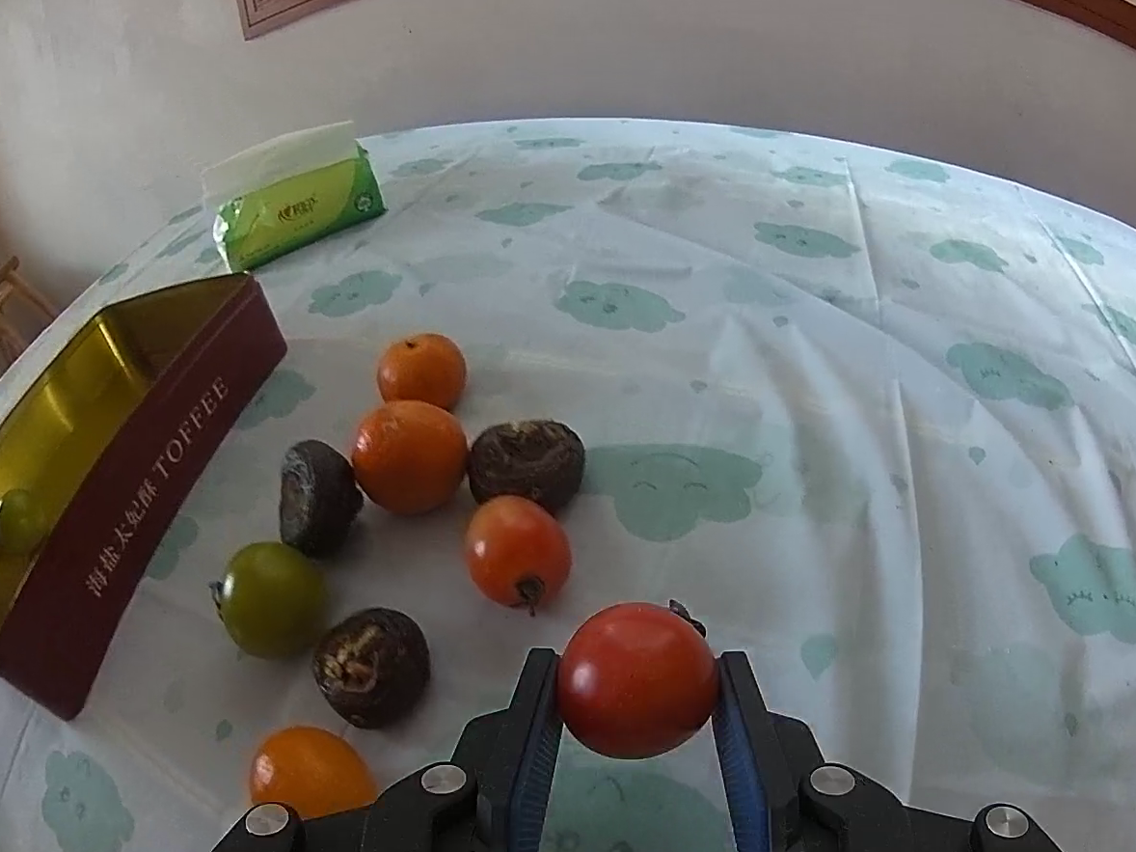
**If a grayscale depth render shows close things white and distant things black, which would be whiter, the dark fruit near [371, 658] or the green tissue pack?**
the dark fruit

**If you moved each item into the custom-cut foam slot meant for the other, which would refuse to go in, the green tissue pack or the green tomato near [270, 601]?**
the green tissue pack

**Would a computed width ratio of the green tissue pack over the green tomato near [270, 601] above one be a mistake?**
no

**With equal real widths, which would appear narrower in the image: the green tomato near [270, 601] or the red tomato near [634, 675]?**
the green tomato

**First claim: the dark fruit near [371, 658] is nearer the camera than the green tissue pack. Second claim: the green tissue pack is nearer the camera than the dark fruit near [371, 658]. Which is false, the second claim or the first claim?**
the second claim

**If you trim the photo inward from its right edge, which gets cut off first, the red tomato near [634, 675] or the green tissue pack?**
the red tomato

